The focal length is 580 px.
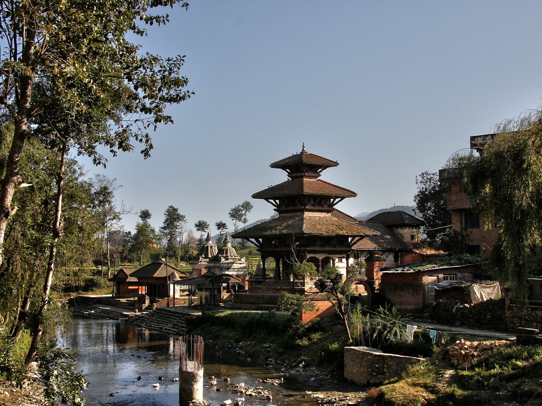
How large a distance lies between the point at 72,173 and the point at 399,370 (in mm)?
13748

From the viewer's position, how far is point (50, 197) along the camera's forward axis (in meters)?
19.8

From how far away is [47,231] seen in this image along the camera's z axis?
1922 cm

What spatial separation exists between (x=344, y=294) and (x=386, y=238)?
75.1 ft

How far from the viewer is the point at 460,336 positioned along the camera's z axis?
73.8 feet

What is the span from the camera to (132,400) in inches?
846

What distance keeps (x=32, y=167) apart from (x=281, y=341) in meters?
15.3

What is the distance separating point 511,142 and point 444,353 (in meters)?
8.81

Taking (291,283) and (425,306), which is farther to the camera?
(291,283)

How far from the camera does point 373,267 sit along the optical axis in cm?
3256

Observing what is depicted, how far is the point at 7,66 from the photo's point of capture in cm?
1171

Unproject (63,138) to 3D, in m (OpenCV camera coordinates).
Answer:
(-5.25, -1.64, 14.96)

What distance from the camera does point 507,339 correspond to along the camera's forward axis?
21119mm

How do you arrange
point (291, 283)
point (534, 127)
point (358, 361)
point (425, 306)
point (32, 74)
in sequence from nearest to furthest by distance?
1. point (32, 74)
2. point (534, 127)
3. point (358, 361)
4. point (425, 306)
5. point (291, 283)

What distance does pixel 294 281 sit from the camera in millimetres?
36877

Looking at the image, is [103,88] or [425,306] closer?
[103,88]

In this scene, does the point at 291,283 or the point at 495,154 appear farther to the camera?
the point at 291,283

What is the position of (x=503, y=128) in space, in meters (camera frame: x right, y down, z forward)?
(6.66, -2.12, 16.51)

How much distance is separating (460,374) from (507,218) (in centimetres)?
591

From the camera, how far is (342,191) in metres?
42.3

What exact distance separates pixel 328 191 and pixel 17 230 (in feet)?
85.8

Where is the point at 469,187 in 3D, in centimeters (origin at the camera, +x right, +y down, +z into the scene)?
(595, -48, 1728)

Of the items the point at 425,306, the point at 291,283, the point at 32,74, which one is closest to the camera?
the point at 32,74
